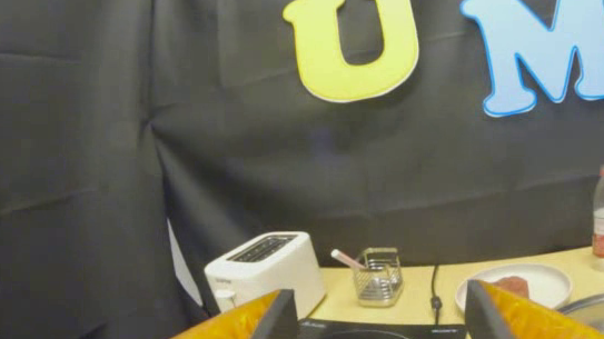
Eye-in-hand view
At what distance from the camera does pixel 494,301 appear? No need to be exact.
About 11 cm
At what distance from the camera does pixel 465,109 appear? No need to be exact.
About 71 cm
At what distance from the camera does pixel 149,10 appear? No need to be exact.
About 110 cm
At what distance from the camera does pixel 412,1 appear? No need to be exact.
About 72 cm
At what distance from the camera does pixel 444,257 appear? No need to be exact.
About 79 cm
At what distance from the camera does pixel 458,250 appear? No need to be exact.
About 77 cm
